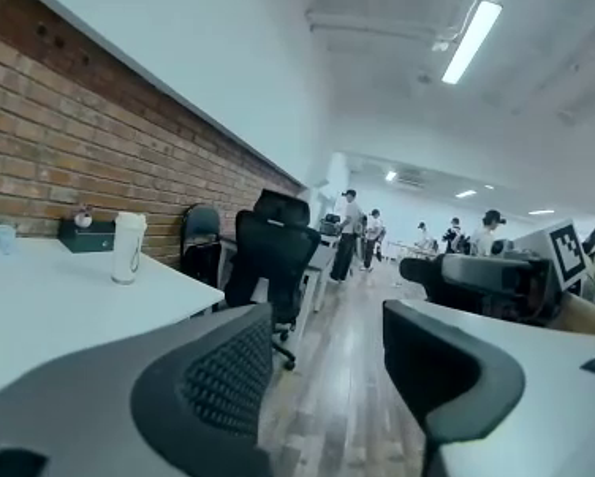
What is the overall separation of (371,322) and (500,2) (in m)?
3.274

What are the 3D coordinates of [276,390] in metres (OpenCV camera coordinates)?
(-0.146, 0.947, 1.425)

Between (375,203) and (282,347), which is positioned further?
(375,203)

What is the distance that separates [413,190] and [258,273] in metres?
3.841

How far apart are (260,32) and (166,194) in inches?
43.60

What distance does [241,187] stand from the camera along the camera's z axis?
6.229 feet

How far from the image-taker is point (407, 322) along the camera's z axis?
0.081 m

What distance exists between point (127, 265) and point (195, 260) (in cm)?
81.2

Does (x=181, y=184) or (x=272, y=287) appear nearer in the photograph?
(x=181, y=184)

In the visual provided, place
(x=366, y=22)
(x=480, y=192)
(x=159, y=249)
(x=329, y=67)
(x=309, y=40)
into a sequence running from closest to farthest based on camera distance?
1. (x=159, y=249)
2. (x=366, y=22)
3. (x=309, y=40)
4. (x=329, y=67)
5. (x=480, y=192)

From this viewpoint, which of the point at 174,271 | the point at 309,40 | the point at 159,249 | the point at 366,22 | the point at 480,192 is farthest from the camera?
the point at 480,192

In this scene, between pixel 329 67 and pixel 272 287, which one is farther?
pixel 329 67

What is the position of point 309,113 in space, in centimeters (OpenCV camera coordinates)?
(11.3, -140.7, 245.0)

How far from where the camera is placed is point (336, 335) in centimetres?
231.0

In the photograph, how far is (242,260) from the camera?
4.931ft

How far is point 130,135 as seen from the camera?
2.791ft

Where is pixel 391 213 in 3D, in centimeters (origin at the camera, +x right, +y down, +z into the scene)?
(183.8, -45.9, 443.3)

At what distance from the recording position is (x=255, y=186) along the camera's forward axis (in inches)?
83.72

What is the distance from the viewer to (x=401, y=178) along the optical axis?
165.98 inches

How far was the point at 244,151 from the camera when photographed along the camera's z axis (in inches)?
68.89

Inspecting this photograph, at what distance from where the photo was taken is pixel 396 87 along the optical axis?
270.9 cm

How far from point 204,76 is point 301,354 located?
1964 mm

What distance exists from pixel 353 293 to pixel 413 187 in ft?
7.685
